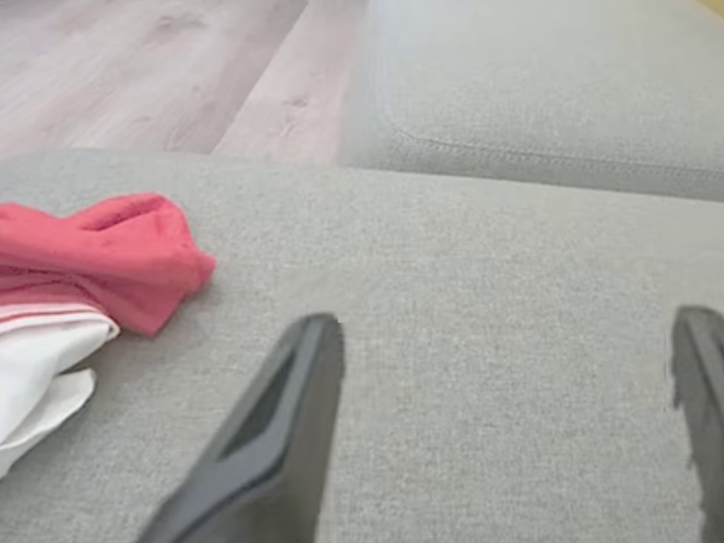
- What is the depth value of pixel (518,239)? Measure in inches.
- 17.4 in.
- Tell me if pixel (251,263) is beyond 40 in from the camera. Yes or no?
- No.
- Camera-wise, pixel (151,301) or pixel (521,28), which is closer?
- Pixel (151,301).
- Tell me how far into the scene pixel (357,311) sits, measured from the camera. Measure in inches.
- 14.8 in.
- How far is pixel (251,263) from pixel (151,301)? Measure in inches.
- 2.6 in.
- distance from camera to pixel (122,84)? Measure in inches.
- 64.7 in.
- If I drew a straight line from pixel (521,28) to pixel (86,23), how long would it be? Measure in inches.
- 53.5 in.
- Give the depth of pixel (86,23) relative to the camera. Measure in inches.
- 76.8 in.
